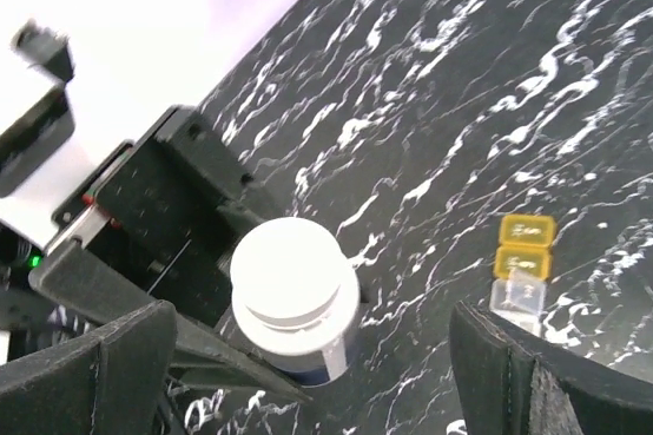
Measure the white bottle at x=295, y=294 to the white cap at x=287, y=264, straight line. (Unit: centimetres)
roughly 1.1 cm
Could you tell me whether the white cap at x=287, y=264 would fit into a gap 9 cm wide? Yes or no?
yes
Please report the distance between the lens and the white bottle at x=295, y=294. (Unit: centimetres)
roughly 15.7 cm
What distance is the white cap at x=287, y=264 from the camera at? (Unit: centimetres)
roughly 16.1 cm
